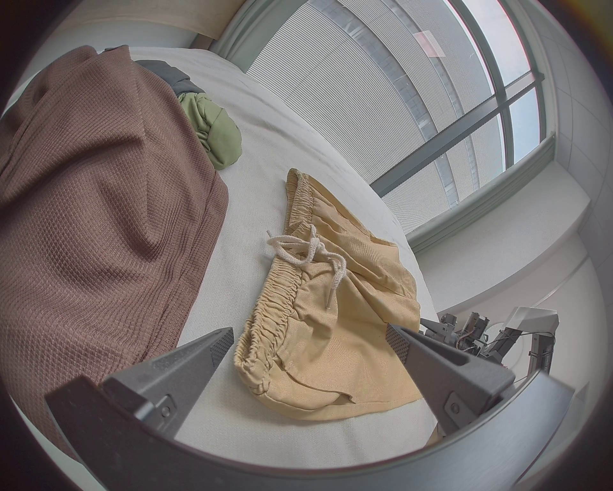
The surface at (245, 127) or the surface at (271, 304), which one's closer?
The surface at (271, 304).
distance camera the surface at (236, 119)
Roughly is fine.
Approximately 27 cm.
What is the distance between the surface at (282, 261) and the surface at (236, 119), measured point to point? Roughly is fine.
Approximately 32 cm.
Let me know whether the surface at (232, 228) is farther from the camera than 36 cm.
No.
